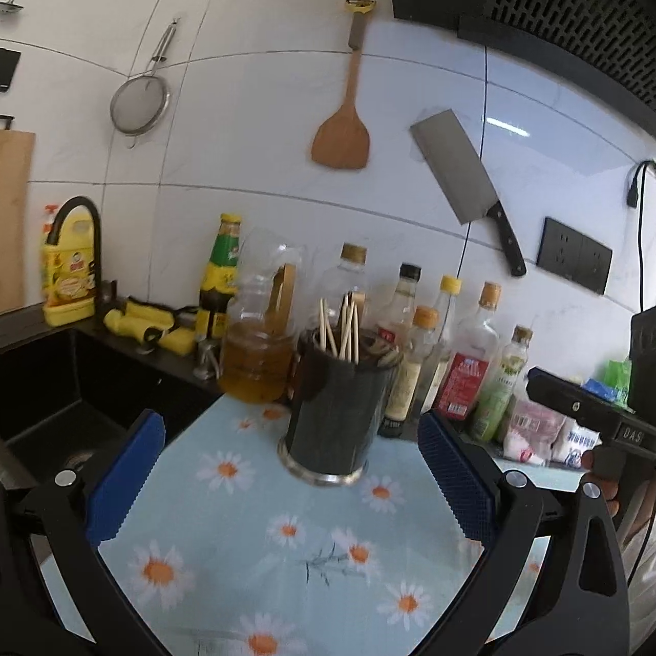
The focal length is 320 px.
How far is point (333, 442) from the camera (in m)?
0.321
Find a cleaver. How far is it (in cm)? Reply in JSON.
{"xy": [442, 141], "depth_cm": 39.6}
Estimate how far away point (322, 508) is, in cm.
30.0
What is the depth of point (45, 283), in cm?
52.2
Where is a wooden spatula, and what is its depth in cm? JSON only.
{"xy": [342, 139], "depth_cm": 44.9}
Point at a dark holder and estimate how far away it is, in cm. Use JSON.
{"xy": [340, 396], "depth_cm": 30.3}
